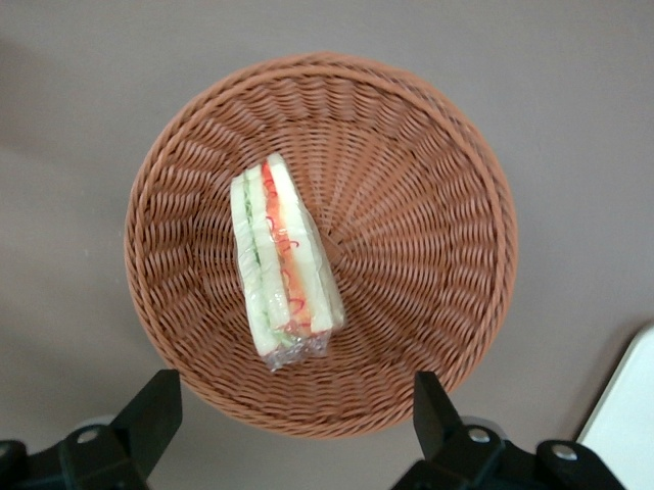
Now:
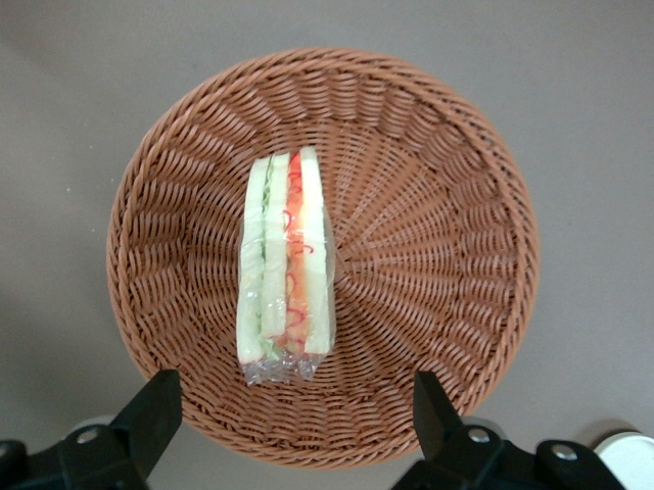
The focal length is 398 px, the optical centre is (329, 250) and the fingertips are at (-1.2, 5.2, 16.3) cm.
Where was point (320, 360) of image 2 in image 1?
[327, 336]
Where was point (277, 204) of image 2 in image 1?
[259, 213]
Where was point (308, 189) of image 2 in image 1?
[282, 192]
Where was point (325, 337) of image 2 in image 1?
[326, 315]
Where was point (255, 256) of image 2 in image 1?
[251, 263]
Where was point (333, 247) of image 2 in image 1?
[318, 236]
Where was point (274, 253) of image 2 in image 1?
[265, 256]
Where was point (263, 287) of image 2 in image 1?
[262, 287]
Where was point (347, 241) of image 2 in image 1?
[335, 226]
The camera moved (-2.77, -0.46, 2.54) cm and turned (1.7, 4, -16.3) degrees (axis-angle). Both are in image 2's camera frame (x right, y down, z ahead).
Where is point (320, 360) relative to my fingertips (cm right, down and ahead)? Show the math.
In image 1: (327, 336)
Lens distortion: small
Without the rotation = (327, 336) rotated by (-1.7, -4, 16.3) degrees = (273, 341)
Disparity in x = 273 − 320 = -47 px
Pixels from centre = 273 − 329 = -56 px
Depth = (focal length × move right − pixels from centre × move ahead) / disparity = (398 × (-2.77) − (-56) × 2.54) / (-47) = (-1102.46 − (-142.24)) / (-47) = -960.22 / (-47) = 20.4 cm
Right of the camera = (x − centre x) × depth / focal length = (320 − 329) × 20.4 / 398 = -0.5 cm
Down from the camera = (y − centre y) × depth / focal length = (360 − 250) × 20.4 / 398 = 5.6 cm
From the fingertips = (right, down, depth) − fingertips = (-0.5, 5.6, 20.4) − (-1.2, 5.2, 16.3) = (0.7, 0.4, 4.1) cm
Between the fingers? no
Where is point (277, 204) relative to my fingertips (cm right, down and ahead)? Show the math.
In image 1: (259, 213)
Lens distortion: small
Without the rotation = (259, 213) rotated by (-1.7, -4, 16.3) degrees = (242, 202)
Disparity in x = 242 − 277 = -35 px
Pixels from centre = 242 − 329 = -87 px
Depth = (focal length × move right − pixels from centre × move ahead) / disparity = (398 × (-2.77) − (-87) × 2.54) / (-35) = (-1102.46 − (-220.98)) / (-35) = -881.48 / (-35) = 25.2 cm
Right of the camera = (x − centre x) × depth / focal length = (277 − 329) × 25.2 / 398 = -3.3 cm
Down from the camera = (y − centre y) × depth / focal length = (204 − 250) × 25.2 / 398 = -2.9 cm
From the fingertips = (right, down, depth) − fingertips = (-3.3, -2.9, 25.2) − (-1.2, 5.2, 16.3) = (-2.1, -8.1, 8.9) cm
Between the fingers? no
